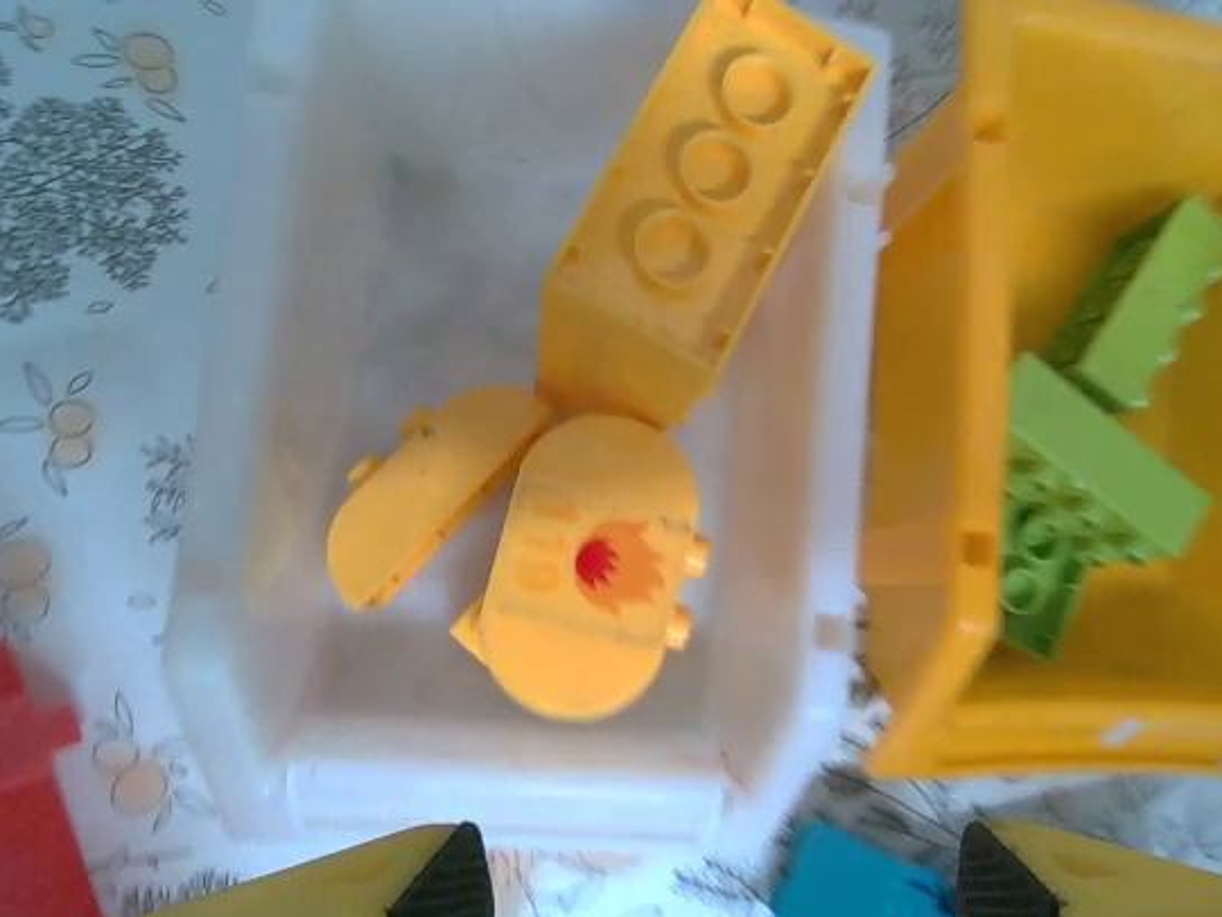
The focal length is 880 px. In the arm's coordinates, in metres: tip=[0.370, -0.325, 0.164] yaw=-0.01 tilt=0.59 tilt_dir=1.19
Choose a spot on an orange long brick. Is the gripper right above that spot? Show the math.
Orange long brick: pixel (703, 204)
Where the gripper would land: (611, 740)
Gap right in the image ≈ 0.008 m
Gap up in the image ≈ 0.094 m
Image right, in the arm's axes = (cos(yaw), sin(yaw)) = (cos(-0.01), sin(-0.01)) = (1.000, -0.010)
Image up, in the arm's axes = (-sin(yaw), cos(yaw)) = (0.010, 1.000)
Move = gap right × image right + gap up × image up = 0.008 × (1.000, -0.010) + 0.094 × (0.010, 1.000) = (0.009, 0.094) m
Target = tip + move = (0.370, -0.325) + (0.009, 0.094) = (0.379, -0.231) m
Distance to move = √(0.009² + 0.094²) = 0.094 m
Lined up (within 0.02 m)? 0.094 ≥ 0.02, so no
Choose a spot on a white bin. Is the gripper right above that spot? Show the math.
White bin: pixel (251, 746)
Where the gripper would land: (611, 740)
Gap right in the image ≈ -0.070 m
Gap up in the image ≈ 0.004 m
Image right, in the arm's axes = (cos(yaw), sin(yaw)) = (cos(-0.01), sin(-0.01)) = (1.000, -0.010)
Image up, in the arm's axes = (-sin(yaw), cos(yaw)) = (0.010, 1.000)
Move = gap right × image right + gap up × image up = -0.070 × (1.000, -0.010) + 0.004 × (0.010, 1.000) = (-0.070, 0.005) m
Target = tip + move = (0.370, -0.325) + (-0.070, 0.005) = (0.300, -0.320) m
Distance to move = √((-0.070)² + 0.005²) = 0.070 m
Lined up (within 0.02 m)? 0.070 ≥ 0.02, so no
